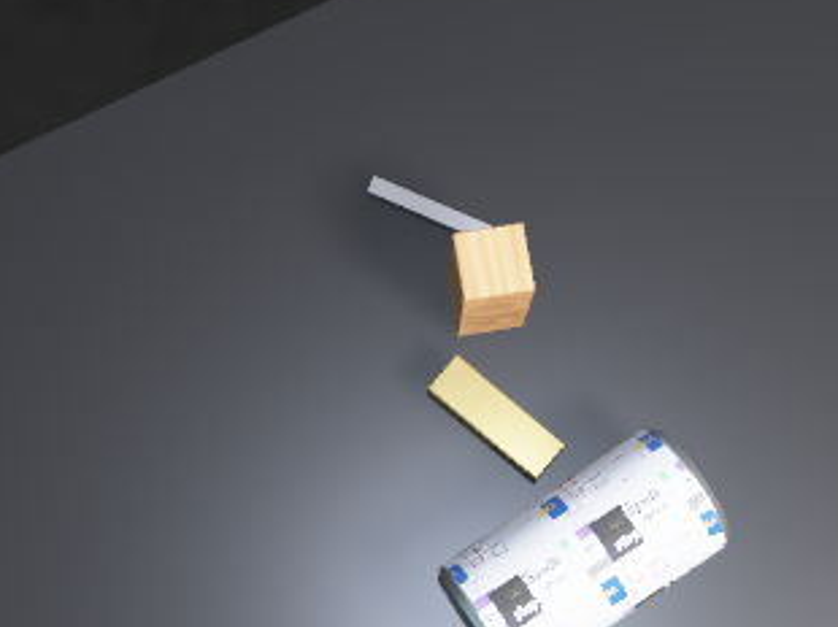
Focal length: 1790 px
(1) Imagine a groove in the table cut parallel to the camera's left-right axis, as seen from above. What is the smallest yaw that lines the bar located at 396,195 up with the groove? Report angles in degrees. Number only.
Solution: 24
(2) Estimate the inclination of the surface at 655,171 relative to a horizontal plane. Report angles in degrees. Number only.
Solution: 0
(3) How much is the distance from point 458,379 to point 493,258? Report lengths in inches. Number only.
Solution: 2.9
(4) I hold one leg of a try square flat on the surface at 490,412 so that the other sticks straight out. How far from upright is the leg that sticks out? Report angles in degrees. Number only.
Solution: 0
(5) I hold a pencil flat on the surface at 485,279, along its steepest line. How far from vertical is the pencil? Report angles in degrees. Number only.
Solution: 89
